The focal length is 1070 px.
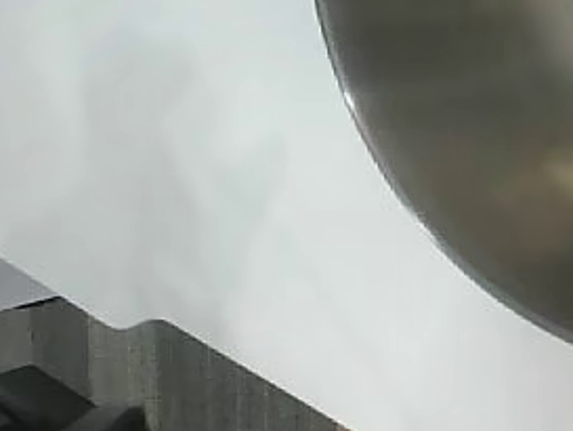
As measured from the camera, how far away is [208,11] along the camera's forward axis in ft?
1.417

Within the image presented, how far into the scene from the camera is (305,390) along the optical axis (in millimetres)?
408

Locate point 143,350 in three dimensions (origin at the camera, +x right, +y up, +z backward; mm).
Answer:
(-244, -233, -1931)

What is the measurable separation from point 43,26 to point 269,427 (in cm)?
123.6

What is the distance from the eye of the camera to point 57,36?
1.681 ft

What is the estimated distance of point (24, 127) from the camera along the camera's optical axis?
0.541m

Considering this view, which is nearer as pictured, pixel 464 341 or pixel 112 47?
pixel 464 341

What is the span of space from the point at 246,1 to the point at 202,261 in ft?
0.350

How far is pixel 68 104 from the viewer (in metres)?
0.511

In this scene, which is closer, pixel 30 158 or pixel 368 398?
pixel 368 398

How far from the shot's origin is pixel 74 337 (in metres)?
2.102

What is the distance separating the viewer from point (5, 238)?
1.848 ft

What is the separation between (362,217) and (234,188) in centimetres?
6.9

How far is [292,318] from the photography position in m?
0.410

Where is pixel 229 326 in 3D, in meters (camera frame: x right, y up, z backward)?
(-0.022, -0.044, -0.438)

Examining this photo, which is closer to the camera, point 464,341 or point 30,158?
point 464,341

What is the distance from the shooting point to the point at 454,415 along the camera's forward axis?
356 millimetres

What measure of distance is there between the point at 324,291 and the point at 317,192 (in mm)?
36

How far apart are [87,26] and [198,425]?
1.402 metres

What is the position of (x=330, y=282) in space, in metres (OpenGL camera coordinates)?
(0.016, -0.025, -0.394)

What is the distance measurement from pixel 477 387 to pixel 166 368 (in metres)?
1.567
